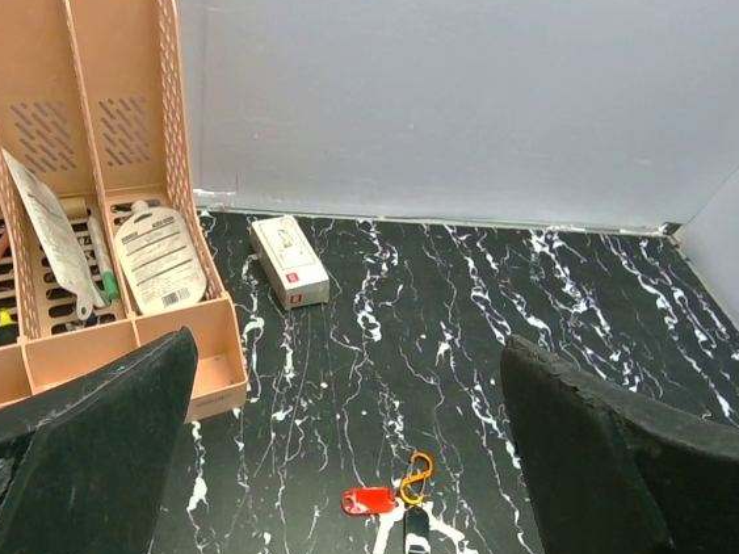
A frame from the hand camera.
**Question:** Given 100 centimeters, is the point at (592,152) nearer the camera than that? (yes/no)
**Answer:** yes

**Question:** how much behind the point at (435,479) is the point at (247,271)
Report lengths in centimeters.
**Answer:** 11.8 centimeters

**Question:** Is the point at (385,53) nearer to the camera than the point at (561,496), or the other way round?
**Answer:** the point at (561,496)

